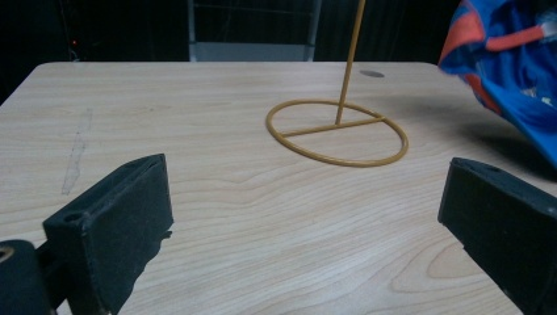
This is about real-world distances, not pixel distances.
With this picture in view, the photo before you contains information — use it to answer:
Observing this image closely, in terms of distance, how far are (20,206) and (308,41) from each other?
1.87 metres

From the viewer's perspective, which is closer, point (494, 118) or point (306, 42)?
point (494, 118)

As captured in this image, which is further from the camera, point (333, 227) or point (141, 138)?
point (141, 138)

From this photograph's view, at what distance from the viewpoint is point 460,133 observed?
0.36 m

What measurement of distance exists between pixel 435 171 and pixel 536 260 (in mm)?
228

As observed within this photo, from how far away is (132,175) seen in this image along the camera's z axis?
0.239 ft

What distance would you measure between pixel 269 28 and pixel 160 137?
1772 millimetres

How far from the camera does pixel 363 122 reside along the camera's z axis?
348mm

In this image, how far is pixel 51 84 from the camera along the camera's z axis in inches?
14.18

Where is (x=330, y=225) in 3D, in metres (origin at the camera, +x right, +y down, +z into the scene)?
(0.036, 0.046, 0.197)

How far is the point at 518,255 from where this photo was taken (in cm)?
6.8

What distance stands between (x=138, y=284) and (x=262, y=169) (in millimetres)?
127

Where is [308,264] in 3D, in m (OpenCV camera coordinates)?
(0.017, 0.063, 0.168)

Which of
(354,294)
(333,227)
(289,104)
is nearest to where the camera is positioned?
(354,294)

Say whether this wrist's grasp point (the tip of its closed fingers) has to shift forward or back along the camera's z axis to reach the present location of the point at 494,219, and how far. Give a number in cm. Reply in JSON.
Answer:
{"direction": "back", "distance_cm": 4.0}

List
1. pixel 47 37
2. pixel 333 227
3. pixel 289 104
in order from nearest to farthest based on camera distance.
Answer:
1. pixel 333 227
2. pixel 289 104
3. pixel 47 37

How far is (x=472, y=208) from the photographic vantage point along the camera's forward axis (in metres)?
0.08

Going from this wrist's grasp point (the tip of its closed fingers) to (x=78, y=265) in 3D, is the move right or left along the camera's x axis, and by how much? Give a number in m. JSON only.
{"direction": "left", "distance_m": 0.049}

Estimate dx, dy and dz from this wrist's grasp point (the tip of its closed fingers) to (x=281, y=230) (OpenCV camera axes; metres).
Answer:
(-0.007, 0.040, 0.075)

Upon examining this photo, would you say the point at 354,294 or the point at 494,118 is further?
the point at 494,118

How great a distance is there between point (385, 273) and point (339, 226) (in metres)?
0.04

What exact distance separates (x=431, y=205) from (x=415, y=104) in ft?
0.84

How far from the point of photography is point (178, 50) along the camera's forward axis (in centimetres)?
156.4

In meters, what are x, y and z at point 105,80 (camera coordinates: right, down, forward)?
(-0.237, -0.106, 0.389)

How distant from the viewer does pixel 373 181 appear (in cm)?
24.7

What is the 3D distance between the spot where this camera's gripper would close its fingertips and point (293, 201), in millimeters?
104

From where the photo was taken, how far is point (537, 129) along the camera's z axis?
0.950 feet
